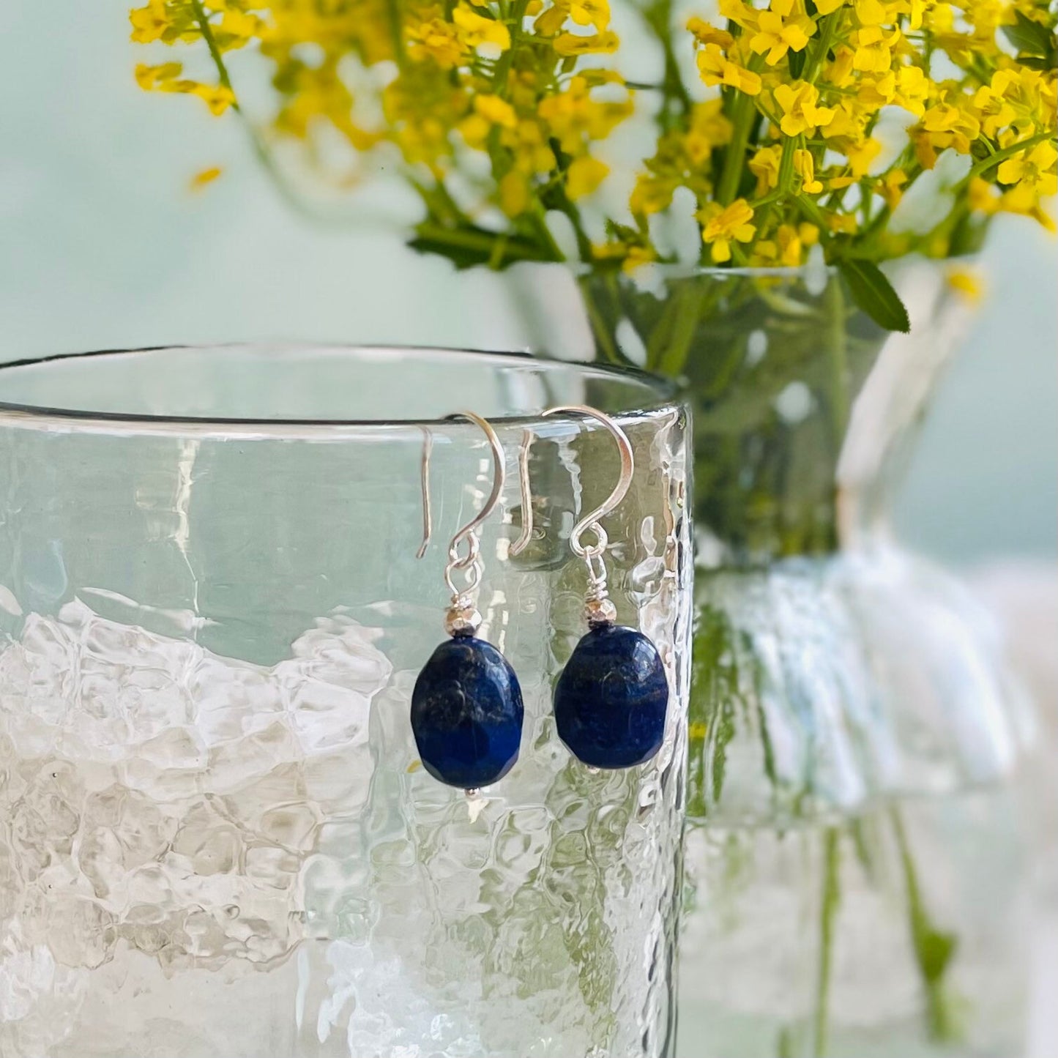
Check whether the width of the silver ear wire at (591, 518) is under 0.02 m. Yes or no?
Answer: yes
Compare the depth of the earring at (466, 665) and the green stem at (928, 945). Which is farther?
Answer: the green stem
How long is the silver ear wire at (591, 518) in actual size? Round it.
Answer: around 0.02 m
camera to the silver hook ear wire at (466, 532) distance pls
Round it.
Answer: around 0.20 m
